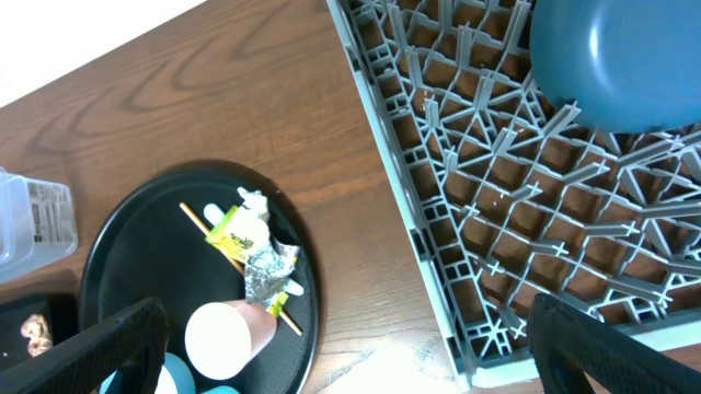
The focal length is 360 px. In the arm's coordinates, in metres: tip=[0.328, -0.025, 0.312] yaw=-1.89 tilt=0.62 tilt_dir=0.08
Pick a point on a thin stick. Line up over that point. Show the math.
Thin stick: pixel (191, 213)
Spot straight below the gripper: (417, 270)
Gap right in the image: about -0.308 m
Gap up in the image: about 0.060 m
Image right, in the arm's axes = (cos(yaw), sin(yaw)) = (cos(-1.89), sin(-1.89)) = (-0.314, -0.949)
Image up, in the arm's axes = (-sin(yaw), cos(yaw)) = (0.949, -0.314)
Move = gap right * image right + gap up * image up = -0.308 * (-0.314, -0.949) + 0.060 * (0.949, -0.314) = (0.154, 0.273) m
Goal = tip + move = (0.328, -0.025) + (0.154, 0.273) = (0.482, 0.248) m
Length of the move = sqrt(0.154^2 + 0.273^2) = 0.313 m
Lined up to begin with (within 0.02 m)? 0.313 >= 0.02, so no
